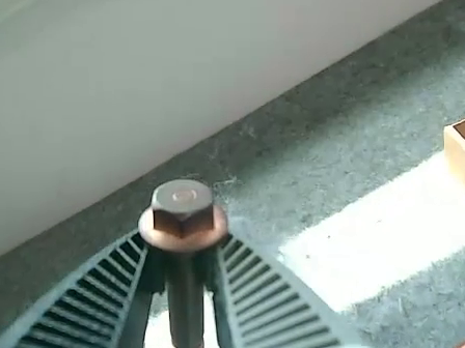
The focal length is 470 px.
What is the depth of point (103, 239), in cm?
51.2
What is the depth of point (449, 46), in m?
0.509
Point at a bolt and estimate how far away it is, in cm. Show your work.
Location: (182, 202)
Edges: (151, 209), (213, 209)
Apparent span = 213 - 151 = 62 px
True span ~ 1.6 cm
Distance = focal length * true span / apparent span = 470 * 1.6 / 62 = 12.1 cm
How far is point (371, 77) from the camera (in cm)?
52.4
